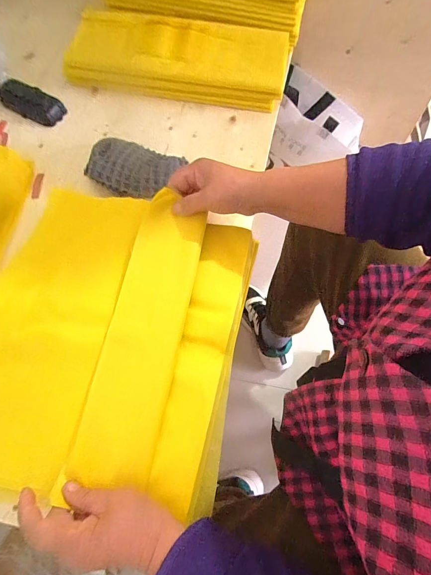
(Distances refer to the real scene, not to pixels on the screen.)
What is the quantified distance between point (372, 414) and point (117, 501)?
247 mm

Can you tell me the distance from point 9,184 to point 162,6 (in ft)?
1.501

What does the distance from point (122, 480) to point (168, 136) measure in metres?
0.528

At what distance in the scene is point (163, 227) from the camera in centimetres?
38.5

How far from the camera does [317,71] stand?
0.799 metres

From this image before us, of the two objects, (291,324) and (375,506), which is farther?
(291,324)

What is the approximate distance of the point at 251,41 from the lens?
0.593 meters

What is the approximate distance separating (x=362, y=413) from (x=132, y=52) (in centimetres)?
65.9

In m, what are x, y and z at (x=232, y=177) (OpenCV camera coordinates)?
(0.023, -0.120, 0.358)

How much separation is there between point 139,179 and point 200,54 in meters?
0.267

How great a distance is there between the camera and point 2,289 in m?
0.361

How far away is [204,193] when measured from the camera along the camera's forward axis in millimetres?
365

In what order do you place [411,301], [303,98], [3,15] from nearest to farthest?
[411,301] → [3,15] → [303,98]

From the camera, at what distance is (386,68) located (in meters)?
0.758

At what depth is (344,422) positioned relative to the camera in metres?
0.205

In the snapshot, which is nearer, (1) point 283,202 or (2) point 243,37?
(1) point 283,202

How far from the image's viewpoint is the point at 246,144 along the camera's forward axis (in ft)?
1.777

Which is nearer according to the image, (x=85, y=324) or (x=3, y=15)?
(x=85, y=324)

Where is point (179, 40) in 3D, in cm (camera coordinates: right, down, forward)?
(-5.5, -41.2, 58.1)

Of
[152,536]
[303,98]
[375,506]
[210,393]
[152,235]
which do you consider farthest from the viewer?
[303,98]

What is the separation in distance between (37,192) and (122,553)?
51.9cm

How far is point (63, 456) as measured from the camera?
29.2 centimetres

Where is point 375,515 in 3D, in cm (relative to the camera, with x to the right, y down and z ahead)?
(10.0, 14.4, 15.3)
